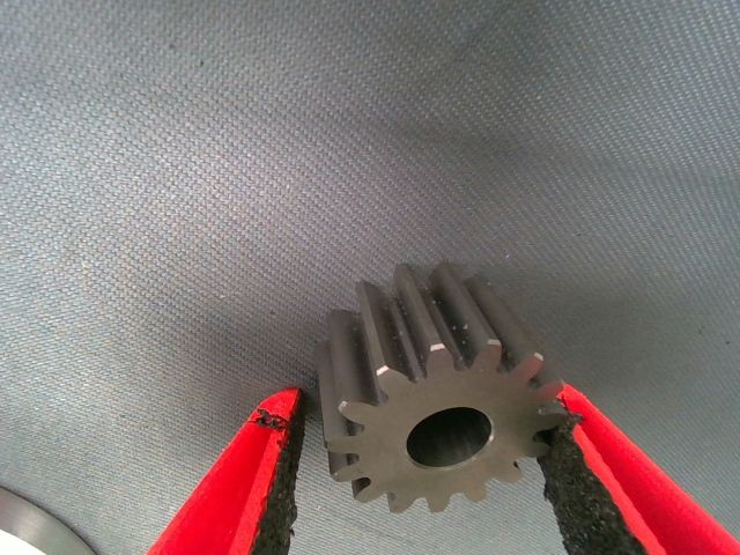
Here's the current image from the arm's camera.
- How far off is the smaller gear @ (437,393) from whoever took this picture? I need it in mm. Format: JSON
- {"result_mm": 71}
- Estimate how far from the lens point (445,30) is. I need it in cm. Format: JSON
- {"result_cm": 7.2}
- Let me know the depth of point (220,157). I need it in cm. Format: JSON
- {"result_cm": 7.6}
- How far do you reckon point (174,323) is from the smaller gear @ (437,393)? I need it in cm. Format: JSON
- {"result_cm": 5.4}
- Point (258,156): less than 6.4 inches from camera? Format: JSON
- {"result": true}
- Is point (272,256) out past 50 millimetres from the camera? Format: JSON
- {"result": true}
